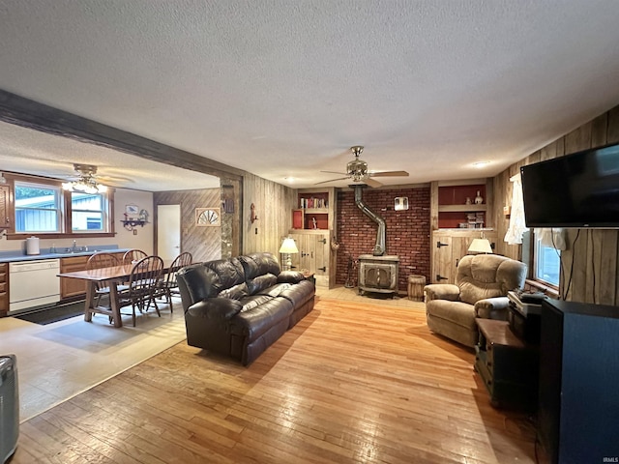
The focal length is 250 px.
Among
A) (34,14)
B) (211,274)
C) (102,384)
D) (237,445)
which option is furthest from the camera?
(211,274)

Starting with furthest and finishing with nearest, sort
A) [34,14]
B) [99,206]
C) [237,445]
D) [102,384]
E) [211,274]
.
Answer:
[99,206] → [211,274] → [102,384] → [237,445] → [34,14]

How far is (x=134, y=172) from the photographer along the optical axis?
14.8 feet

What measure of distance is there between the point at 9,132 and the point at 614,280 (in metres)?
5.65

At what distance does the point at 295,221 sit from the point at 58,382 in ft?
15.5

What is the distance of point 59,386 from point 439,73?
12.8ft

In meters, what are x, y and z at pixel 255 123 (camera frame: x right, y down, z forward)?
(-0.49, -0.99, 2.27)

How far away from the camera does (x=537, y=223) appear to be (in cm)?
223

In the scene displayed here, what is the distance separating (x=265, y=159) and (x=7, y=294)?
15.3 ft

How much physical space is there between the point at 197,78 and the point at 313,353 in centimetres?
280

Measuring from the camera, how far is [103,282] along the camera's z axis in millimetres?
3953

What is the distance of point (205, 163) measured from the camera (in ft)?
11.6

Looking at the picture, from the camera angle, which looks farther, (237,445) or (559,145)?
(559,145)

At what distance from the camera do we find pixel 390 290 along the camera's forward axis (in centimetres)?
504

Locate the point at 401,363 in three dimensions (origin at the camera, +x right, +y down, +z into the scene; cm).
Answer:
(98, 141, 265)

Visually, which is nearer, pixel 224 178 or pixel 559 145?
pixel 559 145

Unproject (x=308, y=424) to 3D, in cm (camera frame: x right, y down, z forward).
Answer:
(-1, 142, 183)

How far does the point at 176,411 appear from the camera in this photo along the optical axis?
76.9 inches

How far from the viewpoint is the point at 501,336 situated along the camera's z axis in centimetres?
215

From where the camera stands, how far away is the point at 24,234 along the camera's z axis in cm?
457

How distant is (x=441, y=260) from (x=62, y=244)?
7689 mm

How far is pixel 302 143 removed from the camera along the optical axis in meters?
2.83

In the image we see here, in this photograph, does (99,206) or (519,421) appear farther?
(99,206)
